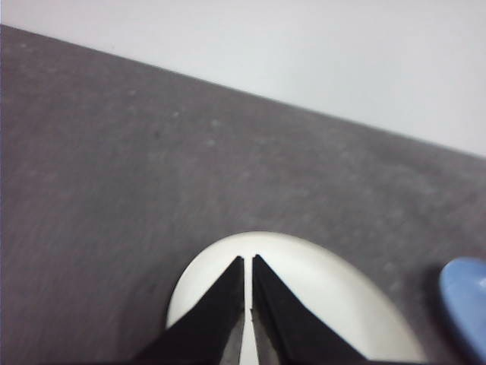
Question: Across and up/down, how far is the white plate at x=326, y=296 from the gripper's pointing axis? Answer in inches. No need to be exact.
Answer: 3 right, then 5 down

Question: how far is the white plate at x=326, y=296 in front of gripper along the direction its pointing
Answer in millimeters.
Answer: 155

